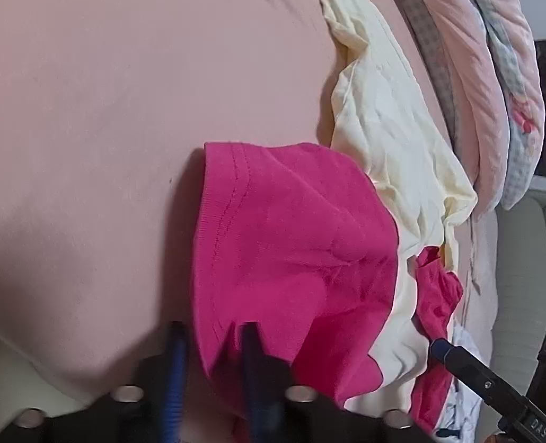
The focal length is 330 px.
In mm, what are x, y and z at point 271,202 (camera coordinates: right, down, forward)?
(-1, -7, 132)

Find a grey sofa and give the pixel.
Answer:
(545, 255)

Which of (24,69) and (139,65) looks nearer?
(24,69)

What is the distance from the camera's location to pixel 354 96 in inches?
8.97

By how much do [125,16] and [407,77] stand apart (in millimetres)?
465

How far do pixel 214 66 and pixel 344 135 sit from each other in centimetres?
9.7

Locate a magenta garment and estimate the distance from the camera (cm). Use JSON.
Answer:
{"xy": [285, 255], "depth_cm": 13.9}

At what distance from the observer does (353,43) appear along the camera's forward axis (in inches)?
10.39

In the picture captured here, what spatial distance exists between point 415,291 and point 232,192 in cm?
28.4

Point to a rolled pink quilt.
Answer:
(476, 59)

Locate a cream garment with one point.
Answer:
(380, 123)

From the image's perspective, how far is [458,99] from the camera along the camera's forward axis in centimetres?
71.7

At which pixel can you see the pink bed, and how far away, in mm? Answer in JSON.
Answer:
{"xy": [31, 70], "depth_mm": 87}

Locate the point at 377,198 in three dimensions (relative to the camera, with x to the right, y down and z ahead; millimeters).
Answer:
(60, -13, 181)

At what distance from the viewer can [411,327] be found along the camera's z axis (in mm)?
326

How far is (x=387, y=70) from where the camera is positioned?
381 mm

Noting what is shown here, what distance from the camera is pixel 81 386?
90 mm

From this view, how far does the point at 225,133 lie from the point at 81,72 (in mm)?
73

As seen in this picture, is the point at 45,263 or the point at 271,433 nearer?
the point at 271,433

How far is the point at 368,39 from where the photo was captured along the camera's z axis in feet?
0.89

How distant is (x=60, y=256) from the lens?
91 millimetres

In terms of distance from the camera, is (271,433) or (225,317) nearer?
(271,433)
